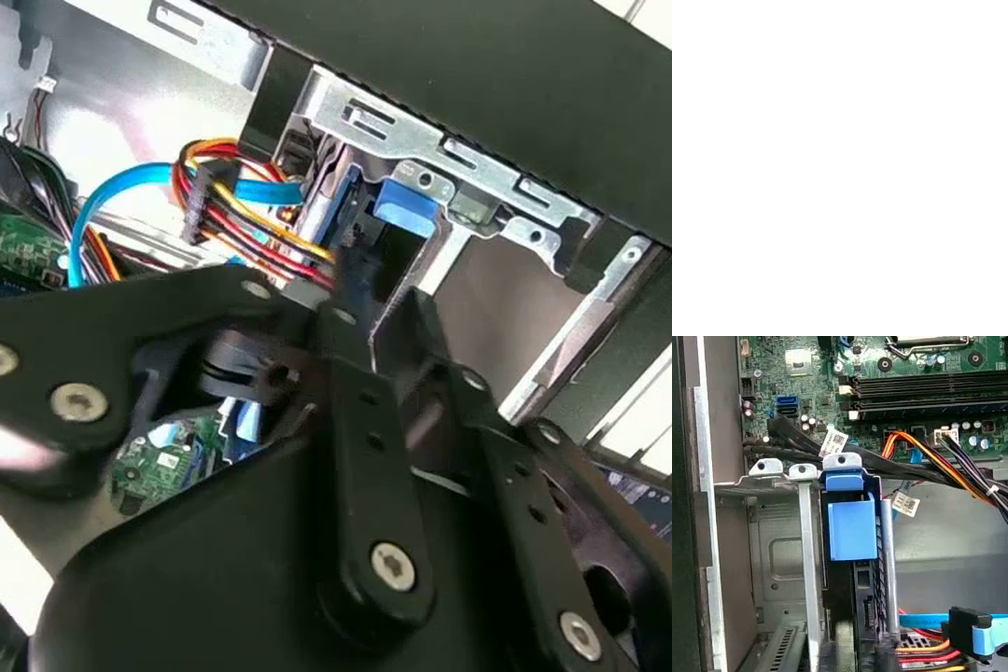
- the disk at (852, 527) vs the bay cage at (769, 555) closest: The disk
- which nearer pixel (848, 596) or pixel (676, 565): Pixel (676, 565)
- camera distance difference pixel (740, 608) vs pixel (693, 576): 11.4 cm
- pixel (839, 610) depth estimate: 17.1 cm
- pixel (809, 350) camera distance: 30.8 cm
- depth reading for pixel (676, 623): 14.9 cm
